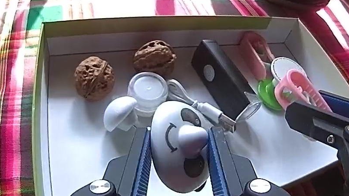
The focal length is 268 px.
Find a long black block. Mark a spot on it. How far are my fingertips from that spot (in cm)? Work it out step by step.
Where the fingertips would meet: at (177, 136), depth ~ 13.1 cm
Long black block: at (222, 78), depth ~ 19.4 cm
Forward = object depth - fingertip depth = 19.4 - 13.1 = 6.3 cm
Right of the fingertips ~ 3.2 cm
Down from the fingertips ~ -2.7 cm
Straight-line distance = sqrt(forward**2 + right**2 + down**2) = sqrt(6.3**2 + 3.2**2 + (-2.7)**2) = 7.6 cm
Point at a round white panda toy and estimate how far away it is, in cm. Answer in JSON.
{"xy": [180, 152], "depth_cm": 11.2}
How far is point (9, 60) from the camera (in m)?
0.189
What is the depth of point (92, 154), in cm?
15.6
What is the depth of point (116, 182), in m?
0.080
